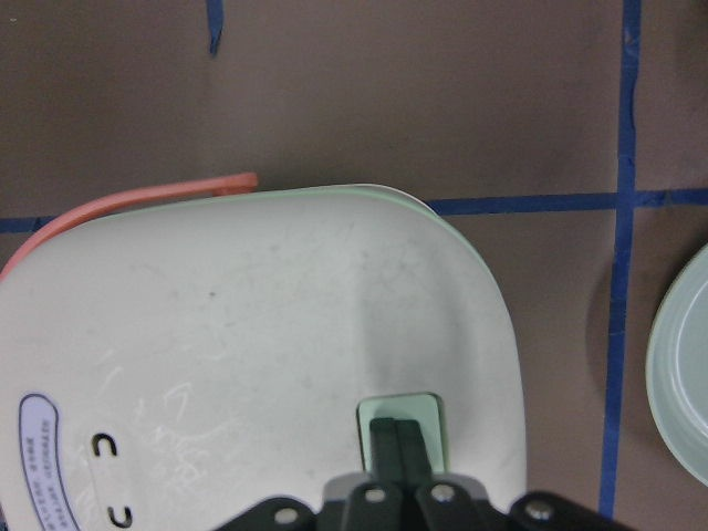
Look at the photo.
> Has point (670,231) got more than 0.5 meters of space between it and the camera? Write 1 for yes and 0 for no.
0
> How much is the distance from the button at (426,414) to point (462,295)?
0.037 meters
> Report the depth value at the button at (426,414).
0.152 meters
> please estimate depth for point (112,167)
0.336 meters
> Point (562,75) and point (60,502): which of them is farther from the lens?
point (562,75)
